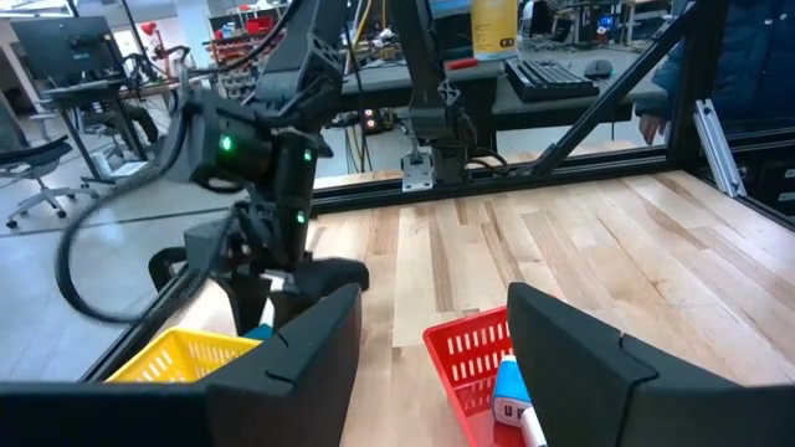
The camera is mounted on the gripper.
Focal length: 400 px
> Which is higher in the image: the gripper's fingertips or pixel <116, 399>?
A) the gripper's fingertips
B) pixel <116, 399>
A)
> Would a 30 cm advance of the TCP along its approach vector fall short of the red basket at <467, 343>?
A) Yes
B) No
B)
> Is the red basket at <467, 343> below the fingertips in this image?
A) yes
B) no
A)
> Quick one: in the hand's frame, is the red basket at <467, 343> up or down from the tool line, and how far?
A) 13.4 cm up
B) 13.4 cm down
B)
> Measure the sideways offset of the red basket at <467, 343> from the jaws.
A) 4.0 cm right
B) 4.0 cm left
A)
